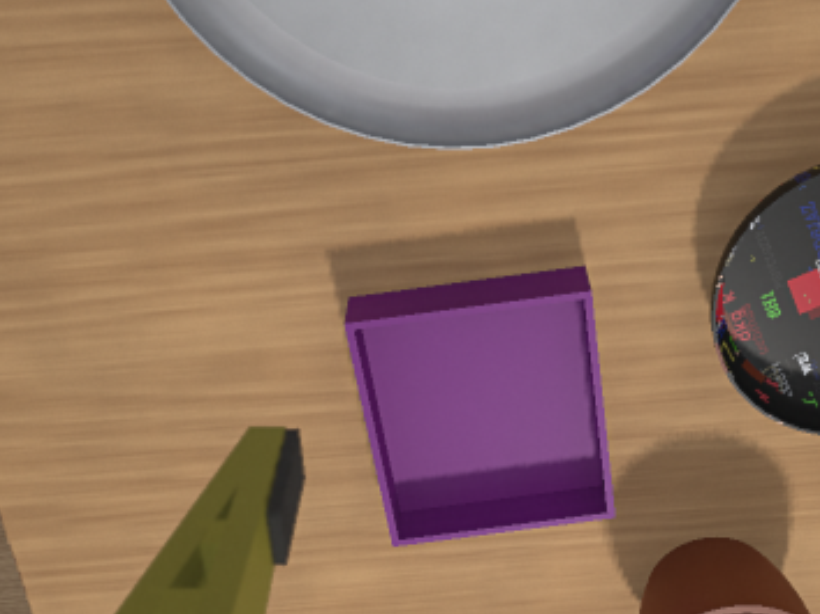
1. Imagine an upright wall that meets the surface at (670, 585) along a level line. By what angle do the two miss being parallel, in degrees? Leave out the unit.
10
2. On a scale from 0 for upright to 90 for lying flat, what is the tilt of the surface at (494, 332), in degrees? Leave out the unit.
90
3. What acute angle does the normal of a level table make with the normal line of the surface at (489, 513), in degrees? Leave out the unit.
89
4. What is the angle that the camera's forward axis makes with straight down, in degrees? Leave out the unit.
27
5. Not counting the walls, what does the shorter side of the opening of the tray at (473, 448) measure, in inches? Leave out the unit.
3
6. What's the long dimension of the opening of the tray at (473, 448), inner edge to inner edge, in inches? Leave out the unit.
4
